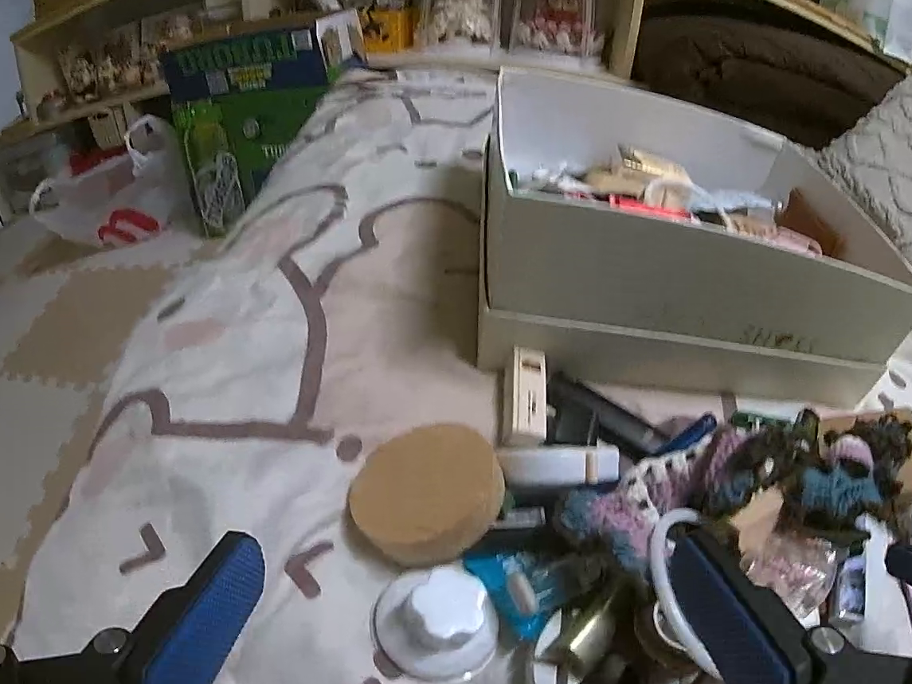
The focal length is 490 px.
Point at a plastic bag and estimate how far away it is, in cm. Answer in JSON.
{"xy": [125, 201], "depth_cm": 67.1}
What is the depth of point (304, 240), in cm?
34.4
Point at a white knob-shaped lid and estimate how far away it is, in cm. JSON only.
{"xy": [444, 610], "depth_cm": 16.2}
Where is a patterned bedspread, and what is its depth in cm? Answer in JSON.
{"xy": [324, 334], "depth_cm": 28.4}
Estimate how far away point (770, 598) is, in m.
0.07
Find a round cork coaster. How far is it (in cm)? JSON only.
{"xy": [426, 495], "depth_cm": 19.6}
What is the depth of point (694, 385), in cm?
28.3
